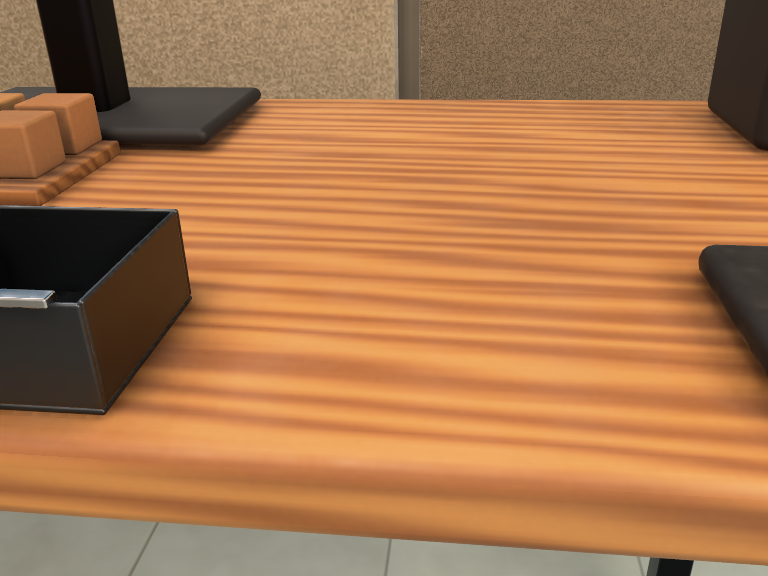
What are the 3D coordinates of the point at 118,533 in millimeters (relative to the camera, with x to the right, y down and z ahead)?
(-448, 414, 1221)

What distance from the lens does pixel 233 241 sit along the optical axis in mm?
441

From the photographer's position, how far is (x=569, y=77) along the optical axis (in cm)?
148.0

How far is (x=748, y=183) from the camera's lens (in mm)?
516

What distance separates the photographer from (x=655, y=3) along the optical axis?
140.0 cm

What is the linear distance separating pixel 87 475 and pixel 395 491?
0.384ft

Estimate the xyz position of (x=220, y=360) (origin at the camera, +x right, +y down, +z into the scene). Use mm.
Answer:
(-72, 32, 321)

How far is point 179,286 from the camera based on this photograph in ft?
1.165

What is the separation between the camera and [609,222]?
45.6 centimetres

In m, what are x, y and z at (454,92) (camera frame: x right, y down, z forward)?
(0.148, -0.411, 1.520)

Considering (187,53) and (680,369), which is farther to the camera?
(187,53)

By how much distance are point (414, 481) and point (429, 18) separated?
135.1 centimetres

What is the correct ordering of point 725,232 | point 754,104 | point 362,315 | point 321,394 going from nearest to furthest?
point 321,394 → point 362,315 → point 725,232 → point 754,104

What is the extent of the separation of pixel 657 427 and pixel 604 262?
148mm

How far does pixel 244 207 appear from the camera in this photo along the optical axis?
19.44 inches

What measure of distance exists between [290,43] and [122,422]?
1356 mm

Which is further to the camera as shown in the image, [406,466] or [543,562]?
[543,562]

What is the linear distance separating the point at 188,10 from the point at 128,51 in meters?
0.167

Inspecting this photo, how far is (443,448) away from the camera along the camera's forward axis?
0.264 metres

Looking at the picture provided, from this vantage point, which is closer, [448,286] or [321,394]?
[321,394]

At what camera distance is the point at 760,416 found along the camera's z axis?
0.277 m

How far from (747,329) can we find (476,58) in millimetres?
1271

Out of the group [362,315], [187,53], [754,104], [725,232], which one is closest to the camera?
[362,315]
